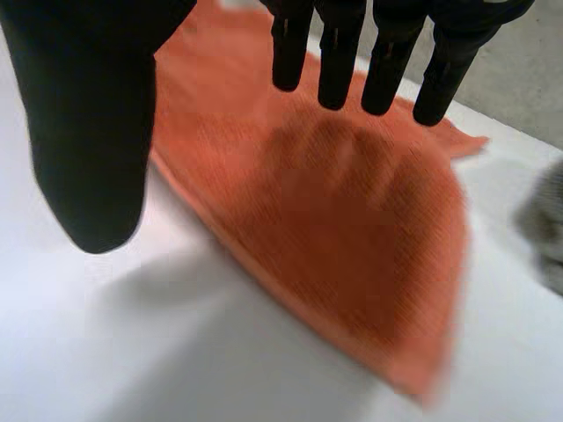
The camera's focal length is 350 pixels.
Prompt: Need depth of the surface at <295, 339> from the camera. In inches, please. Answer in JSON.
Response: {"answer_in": 5.5}

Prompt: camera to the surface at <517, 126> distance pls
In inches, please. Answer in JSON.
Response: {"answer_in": 21.6}

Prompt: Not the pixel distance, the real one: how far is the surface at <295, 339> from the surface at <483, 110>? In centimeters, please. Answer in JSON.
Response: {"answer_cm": 58.0}

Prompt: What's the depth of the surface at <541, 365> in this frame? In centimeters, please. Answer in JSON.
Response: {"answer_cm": 15.9}

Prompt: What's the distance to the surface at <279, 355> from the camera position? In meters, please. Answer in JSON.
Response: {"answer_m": 0.133}

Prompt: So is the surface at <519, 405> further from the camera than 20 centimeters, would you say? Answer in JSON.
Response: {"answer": false}

